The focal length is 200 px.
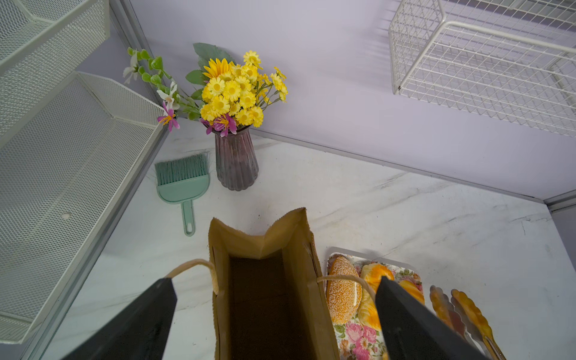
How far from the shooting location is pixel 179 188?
49.3cm

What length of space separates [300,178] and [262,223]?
15.4cm

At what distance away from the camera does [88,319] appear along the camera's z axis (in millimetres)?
368

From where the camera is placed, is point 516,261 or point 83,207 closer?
point 83,207

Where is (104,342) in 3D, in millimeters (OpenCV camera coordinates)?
(-54, 46, 60)

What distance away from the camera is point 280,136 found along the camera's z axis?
0.611 meters

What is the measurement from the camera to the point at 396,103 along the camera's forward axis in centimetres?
45.8

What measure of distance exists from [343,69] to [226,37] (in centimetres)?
25.2

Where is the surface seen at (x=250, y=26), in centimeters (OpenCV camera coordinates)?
(-6.3, -27.5, 39.3)

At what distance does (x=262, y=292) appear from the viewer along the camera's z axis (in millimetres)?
404

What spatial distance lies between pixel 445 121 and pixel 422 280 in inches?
13.71

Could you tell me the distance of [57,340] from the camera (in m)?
0.350

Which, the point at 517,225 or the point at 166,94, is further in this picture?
the point at 517,225

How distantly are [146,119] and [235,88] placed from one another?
251 millimetres

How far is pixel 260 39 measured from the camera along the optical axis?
1.340 feet

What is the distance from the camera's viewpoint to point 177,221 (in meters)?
0.462

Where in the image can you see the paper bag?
(258, 240)
